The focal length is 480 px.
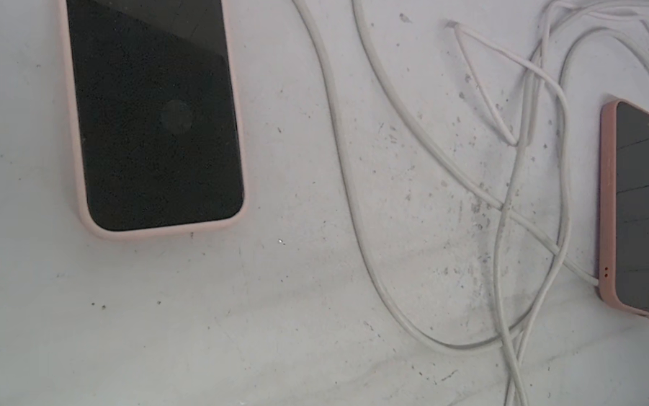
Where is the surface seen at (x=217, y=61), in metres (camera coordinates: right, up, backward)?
(-0.051, 0.062, -0.223)

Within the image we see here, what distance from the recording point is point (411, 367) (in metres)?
0.28

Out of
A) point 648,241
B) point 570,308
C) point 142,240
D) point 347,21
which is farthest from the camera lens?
point 648,241

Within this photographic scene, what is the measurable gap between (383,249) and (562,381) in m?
0.17

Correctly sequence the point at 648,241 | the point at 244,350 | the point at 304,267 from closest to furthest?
the point at 244,350, the point at 304,267, the point at 648,241

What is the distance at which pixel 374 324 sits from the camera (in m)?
0.27

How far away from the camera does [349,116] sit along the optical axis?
27.4cm

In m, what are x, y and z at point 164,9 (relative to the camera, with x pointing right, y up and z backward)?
(-0.073, 0.081, -0.211)

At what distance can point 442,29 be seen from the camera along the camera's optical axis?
1.053 feet

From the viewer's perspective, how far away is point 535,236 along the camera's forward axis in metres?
0.34

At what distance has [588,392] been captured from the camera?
1.188 ft

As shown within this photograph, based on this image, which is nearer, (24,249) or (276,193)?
(24,249)

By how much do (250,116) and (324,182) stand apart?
52mm

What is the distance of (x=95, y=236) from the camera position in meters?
0.19

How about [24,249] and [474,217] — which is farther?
[474,217]

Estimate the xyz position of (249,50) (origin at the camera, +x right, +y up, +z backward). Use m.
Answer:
(-0.039, 0.073, -0.245)

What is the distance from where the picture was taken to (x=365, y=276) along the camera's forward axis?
0.27 meters

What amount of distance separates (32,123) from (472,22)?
27.4cm

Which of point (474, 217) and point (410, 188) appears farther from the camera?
point (474, 217)

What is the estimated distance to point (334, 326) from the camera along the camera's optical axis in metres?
0.26

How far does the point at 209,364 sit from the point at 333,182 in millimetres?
109

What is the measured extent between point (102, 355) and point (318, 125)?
0.494 feet

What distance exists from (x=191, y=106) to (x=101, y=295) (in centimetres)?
8.7
